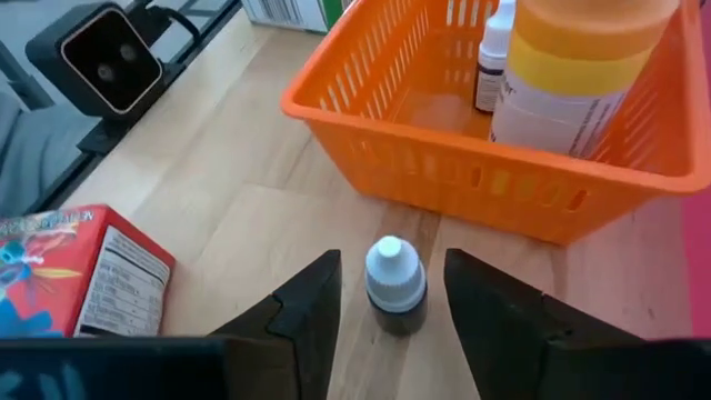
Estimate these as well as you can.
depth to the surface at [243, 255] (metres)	0.15
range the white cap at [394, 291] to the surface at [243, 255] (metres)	0.08
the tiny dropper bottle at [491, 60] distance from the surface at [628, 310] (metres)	0.11
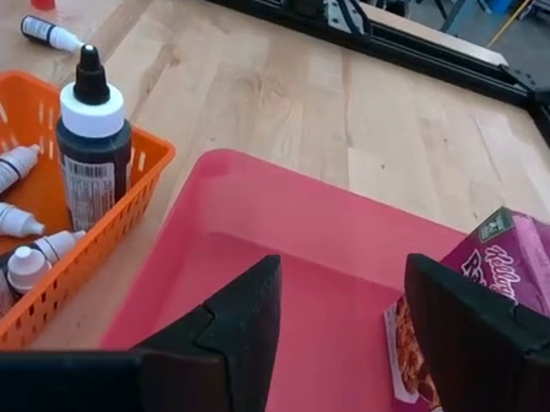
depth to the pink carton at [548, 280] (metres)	0.16
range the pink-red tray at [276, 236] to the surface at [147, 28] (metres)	0.29
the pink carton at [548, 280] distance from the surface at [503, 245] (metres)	0.02
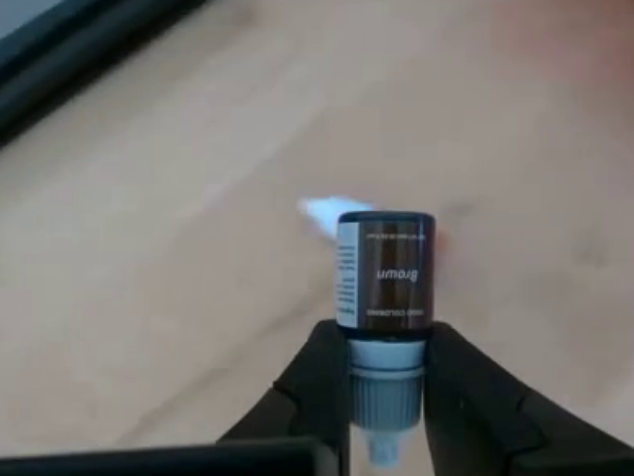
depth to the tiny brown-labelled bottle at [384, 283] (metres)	0.09
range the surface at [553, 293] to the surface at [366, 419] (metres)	0.12
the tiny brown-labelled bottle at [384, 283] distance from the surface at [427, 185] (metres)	0.11
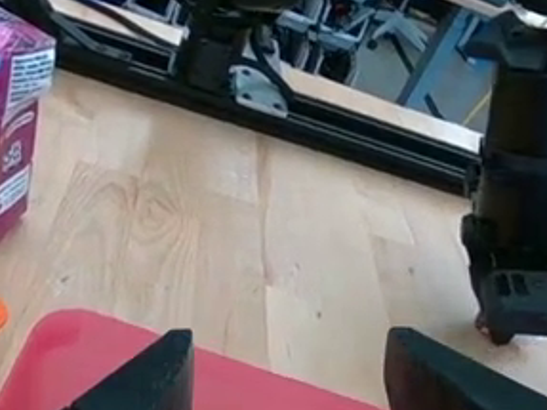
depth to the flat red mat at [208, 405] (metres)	0.26
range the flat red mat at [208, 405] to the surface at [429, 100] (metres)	3.21
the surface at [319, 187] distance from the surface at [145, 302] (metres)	0.23
